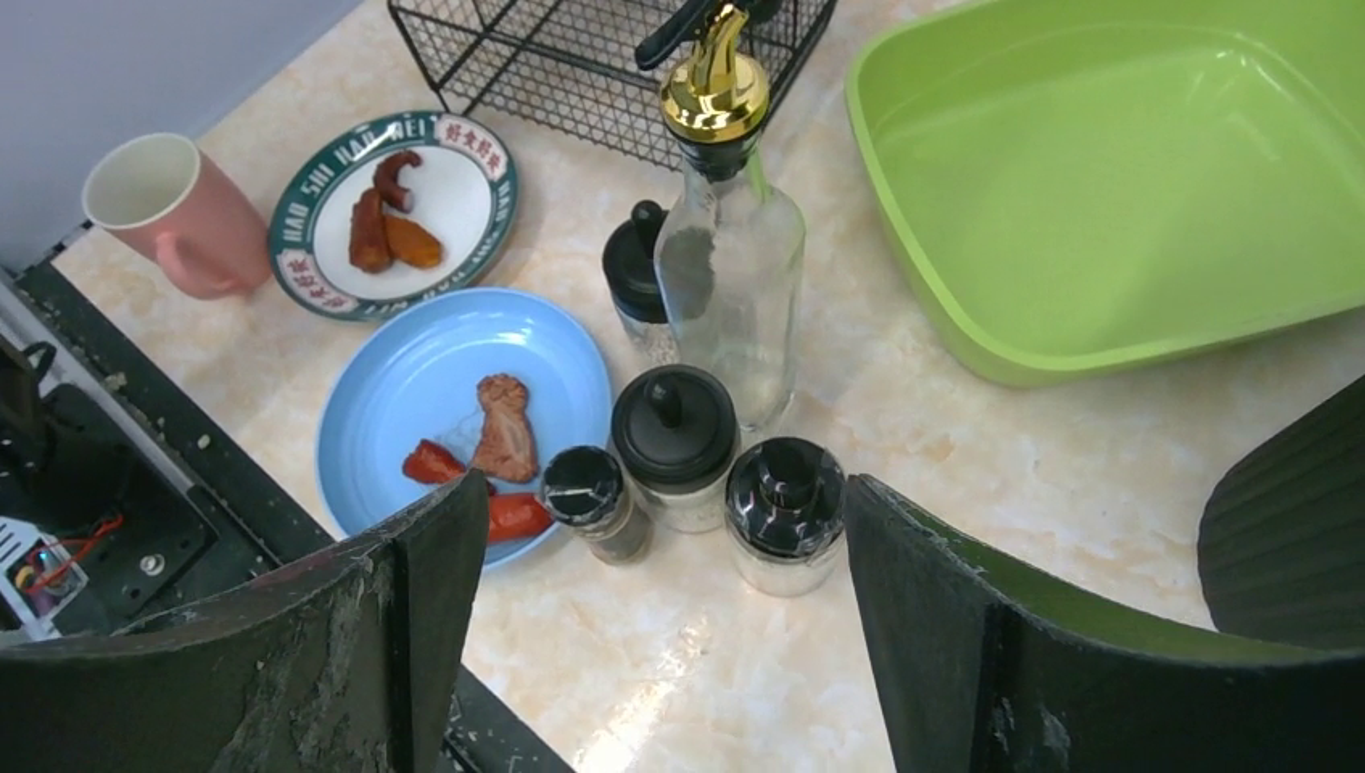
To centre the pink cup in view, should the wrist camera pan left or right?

left

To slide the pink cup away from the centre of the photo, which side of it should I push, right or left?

right

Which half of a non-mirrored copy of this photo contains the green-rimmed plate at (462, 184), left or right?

left

